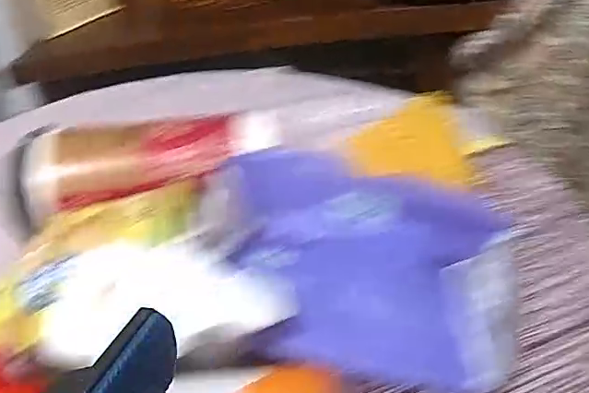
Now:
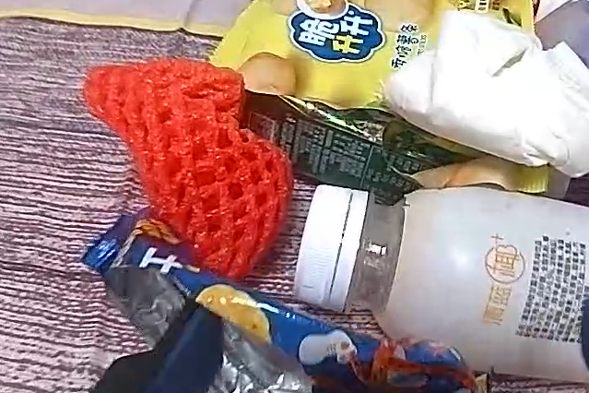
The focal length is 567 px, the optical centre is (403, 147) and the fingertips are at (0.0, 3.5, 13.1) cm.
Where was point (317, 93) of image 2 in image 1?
[28, 343]
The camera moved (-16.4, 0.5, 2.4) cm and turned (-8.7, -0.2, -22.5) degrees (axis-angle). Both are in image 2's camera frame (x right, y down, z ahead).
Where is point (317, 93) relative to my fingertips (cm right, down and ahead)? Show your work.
Same point in image 1: (28, 343)
Lens distortion: too large to triangulate
Depth ≈ 19.8 cm
Right of the camera = (x - centre x) * depth / focal length = (317 - 403) * 19.8 / 567 = -3.0 cm
Down from the camera = (y - centre y) * depth / focal length = (93 - 147) * 19.8 / 567 = -1.9 cm
Offset = (right, down, depth) - fingertips = (-3.0, -1.9, 19.8) - (0.0, 3.5, 13.1) = (-3.0, -5.4, 6.7) cm
Between the fingers? no
